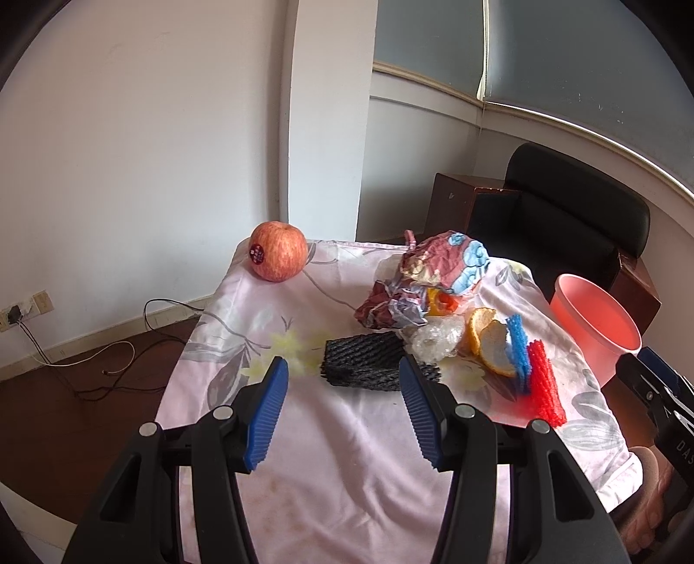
I need the 3D location of the red apple in the camera's coordinate frame (x right, y up, z backward). What is it in cm?
=> (-8.2, 5.3, -32.2)
